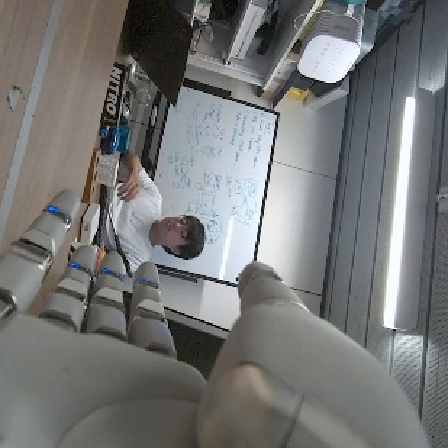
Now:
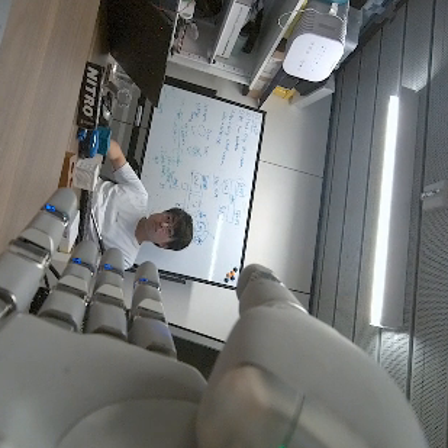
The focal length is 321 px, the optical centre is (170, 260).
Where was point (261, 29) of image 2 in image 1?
[276, 31]
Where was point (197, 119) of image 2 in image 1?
[211, 120]
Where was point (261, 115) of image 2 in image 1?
[275, 116]
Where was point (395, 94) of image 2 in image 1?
[411, 96]
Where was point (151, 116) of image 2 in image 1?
[166, 117]
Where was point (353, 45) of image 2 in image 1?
[368, 47]
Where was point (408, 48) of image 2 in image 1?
[425, 49]
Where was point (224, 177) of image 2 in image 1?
[236, 177]
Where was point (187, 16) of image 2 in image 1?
[203, 18]
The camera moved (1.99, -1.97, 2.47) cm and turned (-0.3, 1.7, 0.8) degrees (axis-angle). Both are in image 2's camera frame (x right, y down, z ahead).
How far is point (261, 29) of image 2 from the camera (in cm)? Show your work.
Same point in image 1: (276, 31)
Lens distortion: small, but non-square pixels can throw off triangulation
Depth ≈ 218.1 cm
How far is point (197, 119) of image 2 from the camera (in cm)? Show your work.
Same point in image 1: (211, 120)
Lens distortion: small, but non-square pixels can throw off triangulation
Depth ≈ 213.4 cm
